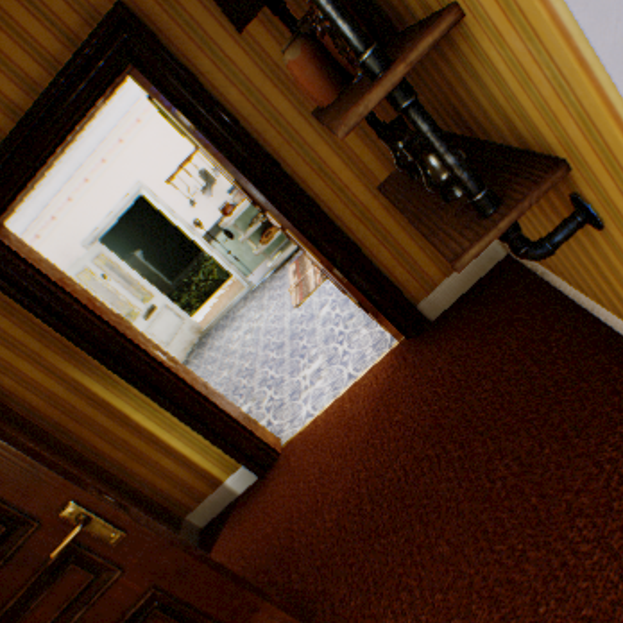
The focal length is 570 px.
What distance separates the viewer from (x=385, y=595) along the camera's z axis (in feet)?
7.52

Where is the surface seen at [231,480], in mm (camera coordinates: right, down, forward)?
(-567, 1259, 4187)

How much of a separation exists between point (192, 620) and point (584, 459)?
1.76 meters

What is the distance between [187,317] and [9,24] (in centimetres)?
715

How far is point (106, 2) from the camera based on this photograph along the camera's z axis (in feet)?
10.6

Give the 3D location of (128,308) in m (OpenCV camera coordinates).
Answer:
(-2.99, 0.03, 10.11)

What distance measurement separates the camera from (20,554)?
2.22 meters

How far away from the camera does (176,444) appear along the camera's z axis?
13.4 ft

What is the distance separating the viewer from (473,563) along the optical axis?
205cm

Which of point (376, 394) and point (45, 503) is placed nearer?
point (45, 503)

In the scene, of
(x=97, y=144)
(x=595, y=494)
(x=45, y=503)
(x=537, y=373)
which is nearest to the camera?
(x=595, y=494)

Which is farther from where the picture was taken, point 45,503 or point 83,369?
point 83,369

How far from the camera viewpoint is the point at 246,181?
3640mm

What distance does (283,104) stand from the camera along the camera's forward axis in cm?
339

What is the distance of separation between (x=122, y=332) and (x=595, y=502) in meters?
3.01

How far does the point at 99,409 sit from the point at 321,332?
2.19 m

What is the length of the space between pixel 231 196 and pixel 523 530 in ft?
26.0

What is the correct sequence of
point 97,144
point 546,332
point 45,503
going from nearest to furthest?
point 45,503 < point 546,332 < point 97,144

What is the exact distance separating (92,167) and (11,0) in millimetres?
6425

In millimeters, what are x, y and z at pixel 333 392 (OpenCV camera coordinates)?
(183, 626, 4242)

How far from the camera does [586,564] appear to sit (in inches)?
66.2

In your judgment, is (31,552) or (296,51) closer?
(296,51)

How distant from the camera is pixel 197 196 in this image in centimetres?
955
